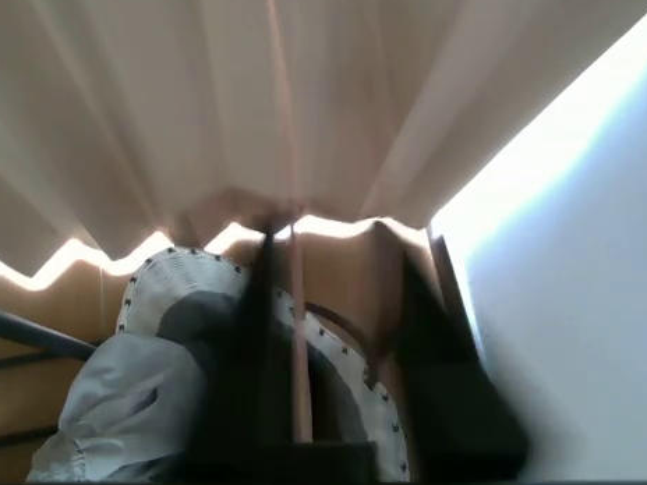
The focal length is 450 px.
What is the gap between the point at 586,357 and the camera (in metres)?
0.732

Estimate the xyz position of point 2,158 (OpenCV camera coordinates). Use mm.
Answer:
(-451, -119, 606)

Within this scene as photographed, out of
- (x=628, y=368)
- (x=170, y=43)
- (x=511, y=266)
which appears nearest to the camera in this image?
(x=170, y=43)

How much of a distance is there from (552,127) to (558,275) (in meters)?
0.237

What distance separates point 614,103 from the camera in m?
0.638

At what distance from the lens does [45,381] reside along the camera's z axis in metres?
0.859

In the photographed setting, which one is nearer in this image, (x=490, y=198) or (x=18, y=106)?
(x=18, y=106)

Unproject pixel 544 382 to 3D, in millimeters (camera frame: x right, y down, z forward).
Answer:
(389, 248, 819)

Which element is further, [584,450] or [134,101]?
[584,450]

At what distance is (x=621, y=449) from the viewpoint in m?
0.695

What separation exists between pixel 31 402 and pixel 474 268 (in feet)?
3.051

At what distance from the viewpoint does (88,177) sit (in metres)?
0.725

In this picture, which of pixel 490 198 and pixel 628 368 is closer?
pixel 628 368

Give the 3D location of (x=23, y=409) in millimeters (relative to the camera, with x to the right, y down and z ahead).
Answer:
(-585, 325, 840)

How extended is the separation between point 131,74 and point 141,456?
0.454m

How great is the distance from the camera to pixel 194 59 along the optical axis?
545 millimetres

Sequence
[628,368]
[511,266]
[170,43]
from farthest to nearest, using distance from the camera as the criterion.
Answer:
[511,266] > [628,368] > [170,43]

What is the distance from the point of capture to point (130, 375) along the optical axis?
548mm

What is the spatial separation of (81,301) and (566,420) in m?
0.940

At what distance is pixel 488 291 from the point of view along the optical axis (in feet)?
3.056

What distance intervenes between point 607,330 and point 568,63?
38.9 cm

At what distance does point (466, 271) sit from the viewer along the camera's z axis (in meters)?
0.991

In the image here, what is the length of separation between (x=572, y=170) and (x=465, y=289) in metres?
0.372
